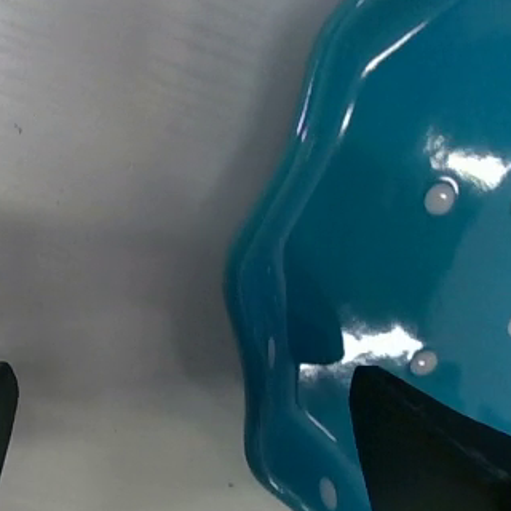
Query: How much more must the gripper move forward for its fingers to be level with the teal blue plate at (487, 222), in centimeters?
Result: approx. 2.6 cm
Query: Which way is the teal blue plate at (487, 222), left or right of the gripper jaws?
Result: right
